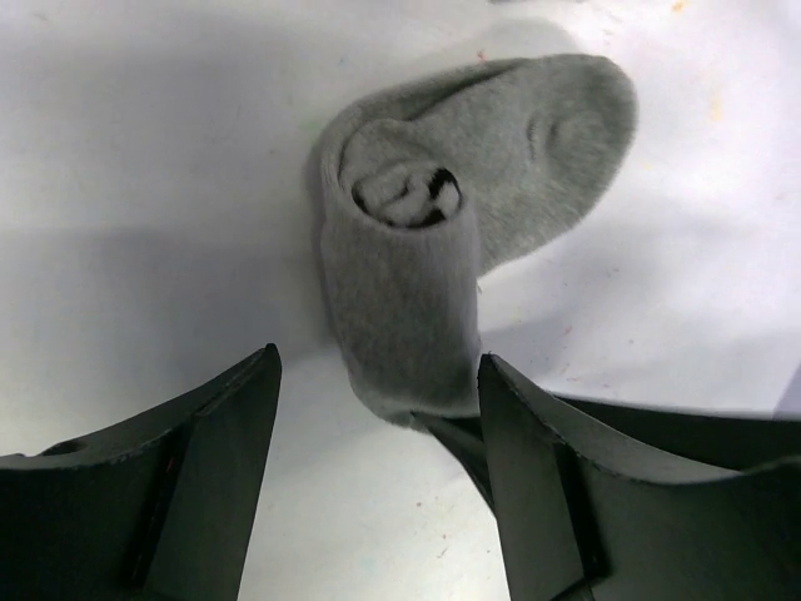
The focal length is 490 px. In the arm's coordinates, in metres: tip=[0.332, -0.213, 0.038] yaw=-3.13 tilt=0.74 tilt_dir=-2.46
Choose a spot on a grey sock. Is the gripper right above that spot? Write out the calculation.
Grey sock: pixel (407, 288)
Where the gripper would land: (369, 353)
Error right in the picture ~ 0.005 m
Error up in the picture ~ 0.026 m
Picture right, in the arm's axes = (cos(yaw), sin(yaw)) = (cos(-3.13), sin(-3.13)) = (-1.000, -0.012)
Picture up, in the arm's axes = (-sin(yaw), cos(yaw)) = (0.012, -1.000)
Move = error right * picture right + error up * picture up = 0.005 * (-1.000, -0.012) + 0.026 * (0.012, -1.000) = (-0.005, -0.026) m
Target = tip + move = (0.332, -0.213) + (-0.005, -0.026) = (0.327, -0.239) m
Length of the move = sqrt((-0.005)**2 + (-0.026)**2) = 0.026 m
Lined up (within 0.02 m)? 0.026 >= 0.02, so no
